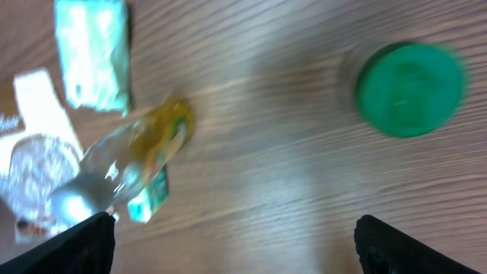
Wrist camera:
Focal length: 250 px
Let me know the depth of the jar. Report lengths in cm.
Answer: 16.1 cm
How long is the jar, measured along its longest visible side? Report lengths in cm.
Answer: 10.6 cm
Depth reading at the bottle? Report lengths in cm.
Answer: 17.4 cm
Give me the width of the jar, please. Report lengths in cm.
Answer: 6.5 cm
